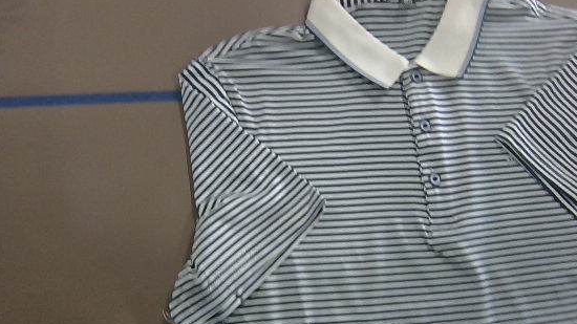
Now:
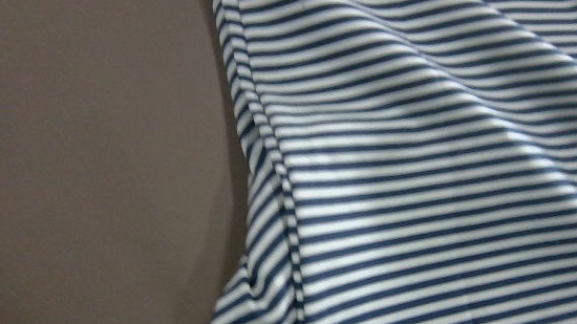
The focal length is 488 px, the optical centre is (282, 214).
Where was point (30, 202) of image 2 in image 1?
[100, 224]
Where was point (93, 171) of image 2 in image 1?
[127, 210]
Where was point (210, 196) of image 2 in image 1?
[180, 223]
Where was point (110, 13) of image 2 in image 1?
[137, 133]
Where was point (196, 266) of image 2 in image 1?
[172, 255]
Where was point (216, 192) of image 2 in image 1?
[183, 221]
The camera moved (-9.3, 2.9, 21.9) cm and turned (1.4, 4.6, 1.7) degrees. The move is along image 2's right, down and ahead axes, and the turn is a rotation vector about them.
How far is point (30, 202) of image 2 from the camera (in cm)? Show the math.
In image 1: (100, 224)
Lens distortion: small
With the camera's turn undone = (100, 224) rotated by (-1.4, -4.6, -1.7) degrees = (54, 243)
Disparity in y = 243 - 202 = 41 px
Pixels from centre = 243 - 214 = 29 px
Depth = (focal length * move down - pixels from centre * move ahead) / disparity = (488 * 2.9 - 29 * 21.9) / 41 = (1415.2 - 635.1) / 41 = 780.1 / 41 = 19.0 cm
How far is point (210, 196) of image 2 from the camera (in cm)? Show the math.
In image 1: (180, 223)
Lens distortion: small
With the camera's turn undone = (180, 223) rotated by (-1.4, -4.6, -1.7) degrees = (139, 239)
Disparity in x = 139 - 210 = -71 px
Pixels from centre = 139 - 282 = -143 px
Depth = (focal length * move right - pixels from centre * move ahead) / disparity = (488 * (-9.3) - (-143) * 21.9) / (-71) = (-4538.4 - (-3131.7)) / (-71) = -1406.7 / (-71) = 19.8 cm
